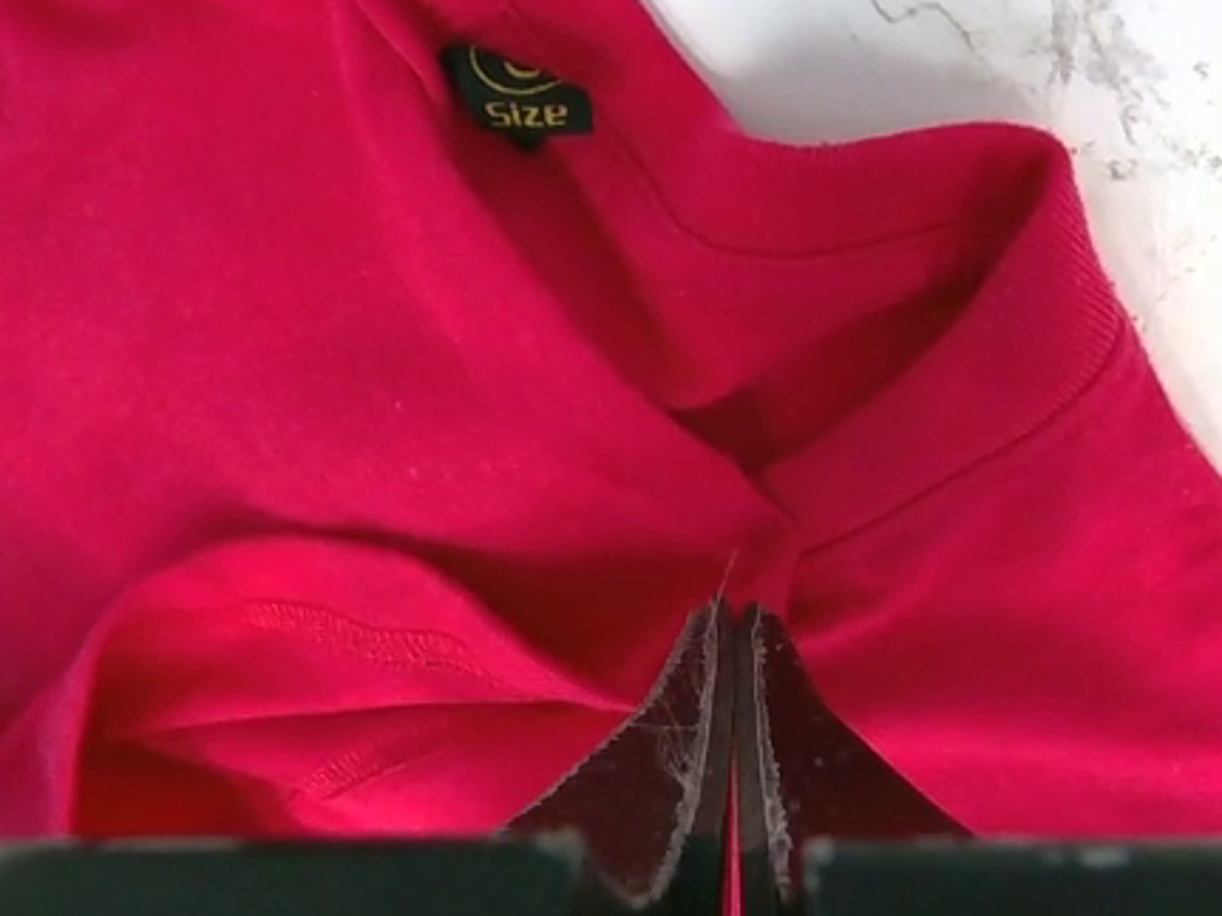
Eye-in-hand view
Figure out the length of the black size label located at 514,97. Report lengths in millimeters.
It measures roughly 19 mm.
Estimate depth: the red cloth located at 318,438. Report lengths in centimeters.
Roughly 16.9 cm.
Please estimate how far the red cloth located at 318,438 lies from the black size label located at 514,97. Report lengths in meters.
0.064 m or so.
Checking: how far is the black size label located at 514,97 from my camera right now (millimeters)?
137 mm, roughly.
